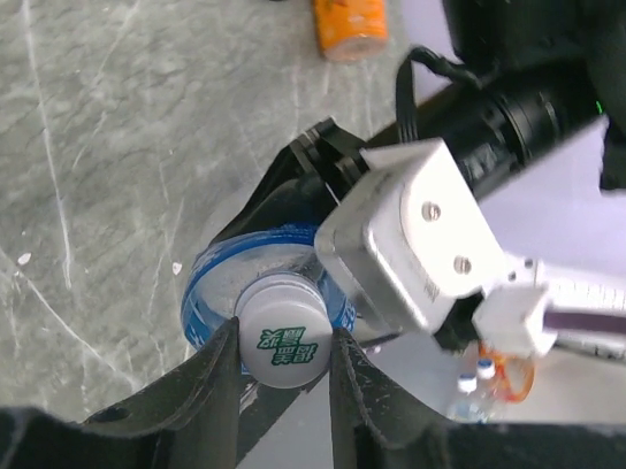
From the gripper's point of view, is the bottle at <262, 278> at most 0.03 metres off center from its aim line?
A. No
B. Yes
B. Yes
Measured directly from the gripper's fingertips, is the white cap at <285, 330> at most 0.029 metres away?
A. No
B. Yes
B. Yes
